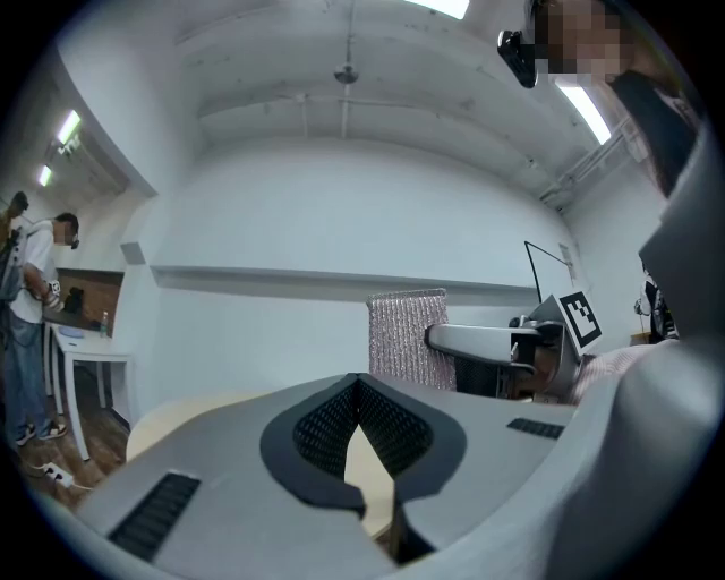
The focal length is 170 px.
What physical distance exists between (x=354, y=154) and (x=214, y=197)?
1.38m

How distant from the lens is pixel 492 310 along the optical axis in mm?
1268

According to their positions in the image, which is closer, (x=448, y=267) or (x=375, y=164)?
(x=448, y=267)

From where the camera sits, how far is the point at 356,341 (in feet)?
3.56

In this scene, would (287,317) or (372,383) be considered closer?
(372,383)

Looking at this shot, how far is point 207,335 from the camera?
3.187ft

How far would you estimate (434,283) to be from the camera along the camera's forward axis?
3.939ft

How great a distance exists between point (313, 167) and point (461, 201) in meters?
1.45

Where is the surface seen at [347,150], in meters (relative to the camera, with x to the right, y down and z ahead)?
(-0.144, -1.404, 1.456)

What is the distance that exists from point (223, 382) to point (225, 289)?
2.195 ft

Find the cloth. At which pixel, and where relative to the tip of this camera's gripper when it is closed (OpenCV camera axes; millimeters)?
(407,334), offset (39, -5, 61)

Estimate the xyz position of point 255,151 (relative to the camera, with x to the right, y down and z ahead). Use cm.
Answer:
(-112.6, -146.0, 135.4)

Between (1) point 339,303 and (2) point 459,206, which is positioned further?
(2) point 459,206

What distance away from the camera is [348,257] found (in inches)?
43.15

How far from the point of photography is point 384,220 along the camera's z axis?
1227mm

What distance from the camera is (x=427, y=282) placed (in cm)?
118.7

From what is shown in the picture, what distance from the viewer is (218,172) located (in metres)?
1.24

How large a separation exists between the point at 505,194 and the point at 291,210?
2.51m
